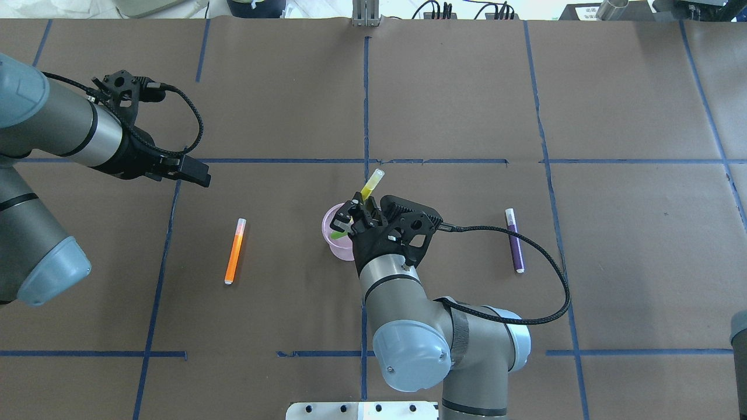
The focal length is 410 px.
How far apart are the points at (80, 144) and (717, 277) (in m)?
1.103
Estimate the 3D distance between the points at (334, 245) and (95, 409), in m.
0.504
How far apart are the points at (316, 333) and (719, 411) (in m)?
0.739
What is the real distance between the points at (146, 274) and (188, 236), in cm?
10.4
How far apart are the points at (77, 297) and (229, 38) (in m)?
0.666
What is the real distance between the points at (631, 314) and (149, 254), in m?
0.957
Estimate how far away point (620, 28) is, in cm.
103.4
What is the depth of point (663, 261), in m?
0.824
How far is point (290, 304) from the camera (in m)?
0.789
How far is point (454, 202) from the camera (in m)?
0.863
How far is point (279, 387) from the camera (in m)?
0.736
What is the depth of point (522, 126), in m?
0.934
